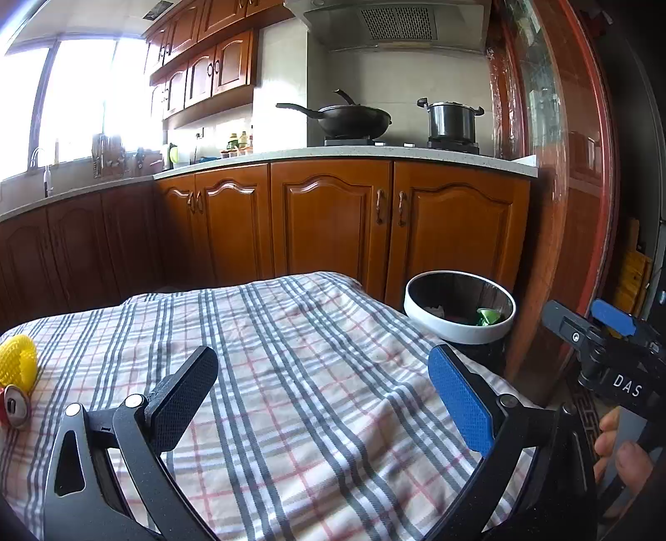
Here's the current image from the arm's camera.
From where the picture was taken, the point at column 182, row 229 is about 121.2 centimeters away.
A straight line from the point at column 335, row 450 to the point at column 403, row 177 would be 72.8 centimeters long.
The camera depth at the point at column 219, row 160 is 95.5 centimeters.
The depth offset of the point at column 403, row 177 relative to the point at column 335, row 450 is 53.6 centimeters.
Looking through the camera, the point at column 444, row 156 is about 60.9 centimeters away.
Measured from the camera, the farther of the point at column 172, row 465 and the point at column 183, row 333 is the point at column 183, row 333.
